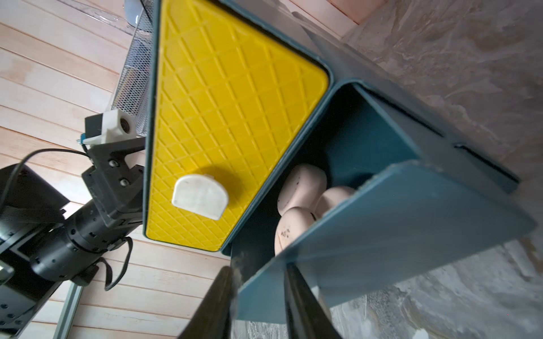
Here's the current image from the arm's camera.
Measured from the camera, the spot at pixel (175, 277) is 61.7cm away.
In this image, the depth of the spot at pixel (217, 58) is roughly 7.6cm.
The spot at pixel (286, 65) appears at a camera distance of 7.6cm.
The distance from the camera to the spot at pixel (168, 165) is 11.5cm.
The spot at pixel (148, 169) is at a depth of 11.8cm.
distance from the spot at pixel (173, 139) to the spot at pixel (168, 165) is roughly 2.0cm
From the camera's viewpoint, the farther of the spot at pixel (173, 139) and the spot at pixel (55, 114) is the spot at pixel (55, 114).
